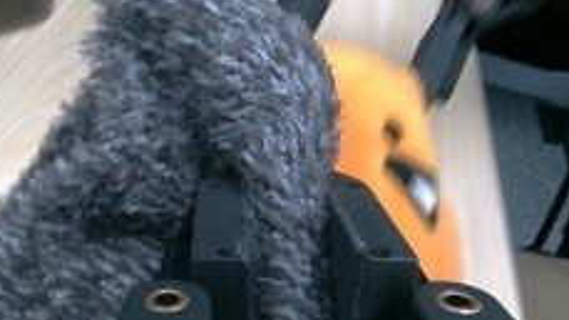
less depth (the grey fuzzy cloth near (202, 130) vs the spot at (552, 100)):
grey fuzzy cloth near (202, 130)
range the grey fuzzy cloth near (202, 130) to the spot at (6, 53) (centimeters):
27.5
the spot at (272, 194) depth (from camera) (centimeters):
8.6
